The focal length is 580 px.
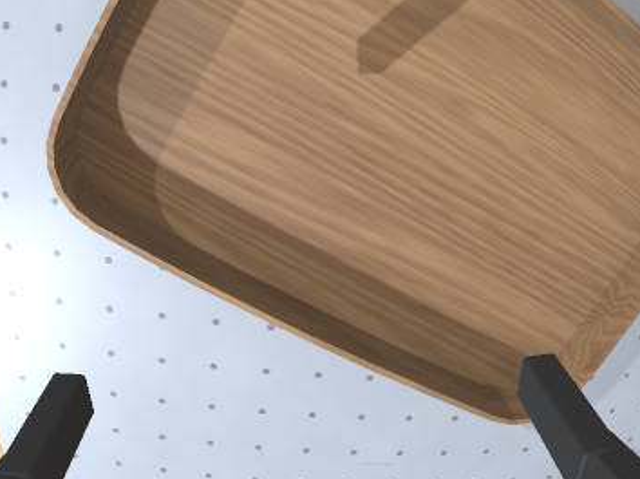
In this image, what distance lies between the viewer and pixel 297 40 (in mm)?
209

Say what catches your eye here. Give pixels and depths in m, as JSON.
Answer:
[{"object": "tray", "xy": [382, 116], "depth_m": 0.222}]

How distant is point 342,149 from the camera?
0.226 m

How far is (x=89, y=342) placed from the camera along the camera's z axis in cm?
25.6

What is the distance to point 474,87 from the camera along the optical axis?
0.721 feet

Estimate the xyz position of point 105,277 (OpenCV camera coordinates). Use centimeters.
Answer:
(-9.4, 1.8, 24.4)

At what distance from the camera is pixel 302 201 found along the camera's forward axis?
9.17 inches

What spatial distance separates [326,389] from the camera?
27.2cm

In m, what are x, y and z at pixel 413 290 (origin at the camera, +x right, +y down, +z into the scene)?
(0.040, 0.022, 0.251)

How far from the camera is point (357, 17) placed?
20.7cm

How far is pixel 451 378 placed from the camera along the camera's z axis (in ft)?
0.858
